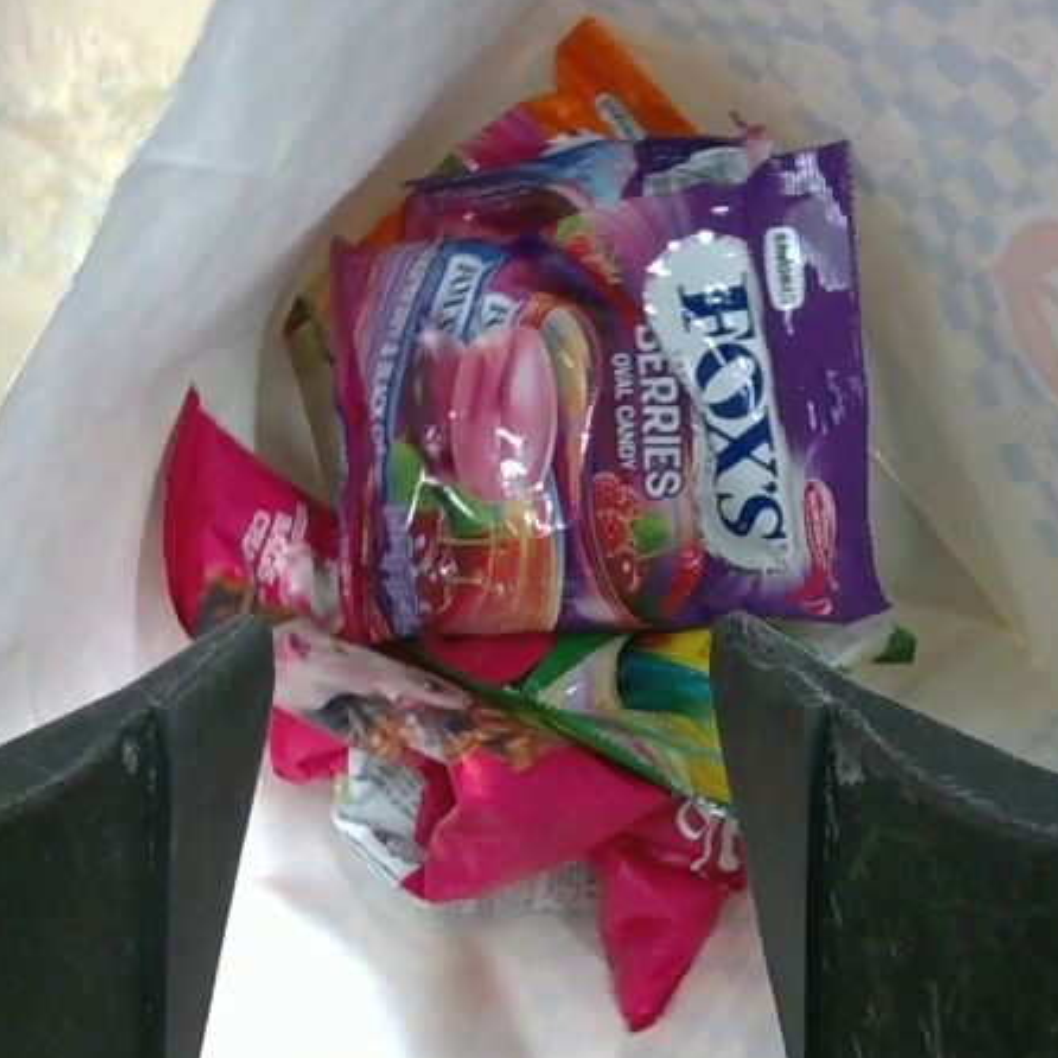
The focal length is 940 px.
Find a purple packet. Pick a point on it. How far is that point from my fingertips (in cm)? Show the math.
Where the fingertips would meet: at (490, 631), depth ≈ 15.0 cm
Purple packet: at (511, 200), depth ≈ 29.1 cm
Ahead = object depth − fingertip depth = 29.1 − 15.0 = 14.1 cm
Right of the fingertips ≈ 0.5 cm
Down from the fingertips ≈ -12.0 cm
Total distance = √(ahead² + right² + down²) = √(14.1² + 0.5² + (-12.0)²) = 18.5 cm
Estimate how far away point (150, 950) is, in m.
0.098
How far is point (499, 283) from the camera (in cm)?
27.7
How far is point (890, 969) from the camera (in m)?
0.083
